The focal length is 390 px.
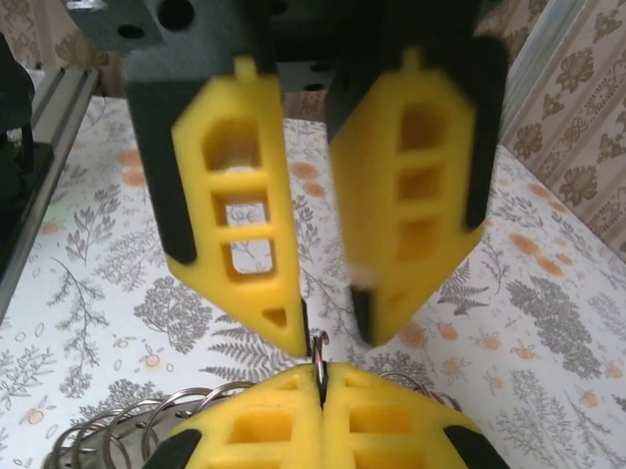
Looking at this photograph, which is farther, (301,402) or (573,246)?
(573,246)

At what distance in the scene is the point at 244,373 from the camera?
28.9cm

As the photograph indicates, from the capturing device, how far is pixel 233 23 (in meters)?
0.07

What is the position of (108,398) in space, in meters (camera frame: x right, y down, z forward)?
(-0.135, 0.108, 0.255)

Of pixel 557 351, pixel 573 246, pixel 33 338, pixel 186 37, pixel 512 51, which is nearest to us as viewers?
pixel 186 37

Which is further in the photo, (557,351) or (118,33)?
(557,351)

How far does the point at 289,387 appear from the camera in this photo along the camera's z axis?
0.08 meters

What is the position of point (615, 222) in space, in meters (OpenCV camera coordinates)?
(0.461, -0.019, 0.583)

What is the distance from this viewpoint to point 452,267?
8.7 centimetres

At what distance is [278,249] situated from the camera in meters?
0.08

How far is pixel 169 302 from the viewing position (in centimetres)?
31.9

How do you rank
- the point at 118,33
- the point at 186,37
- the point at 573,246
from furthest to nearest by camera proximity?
1. the point at 573,246
2. the point at 118,33
3. the point at 186,37

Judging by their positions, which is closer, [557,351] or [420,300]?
[420,300]

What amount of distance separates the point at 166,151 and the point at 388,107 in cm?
4.1

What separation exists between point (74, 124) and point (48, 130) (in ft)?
0.10

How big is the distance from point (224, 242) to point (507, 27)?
785 mm

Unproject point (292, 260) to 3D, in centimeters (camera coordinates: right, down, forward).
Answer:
(-0.4, 0.5, 8.0)

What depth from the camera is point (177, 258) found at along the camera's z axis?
0.249 feet

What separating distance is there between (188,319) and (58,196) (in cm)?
19.2

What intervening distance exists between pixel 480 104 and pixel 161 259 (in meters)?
0.33

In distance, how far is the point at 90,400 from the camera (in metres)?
0.25

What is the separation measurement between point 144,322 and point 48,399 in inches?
2.99

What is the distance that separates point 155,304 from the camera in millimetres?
314
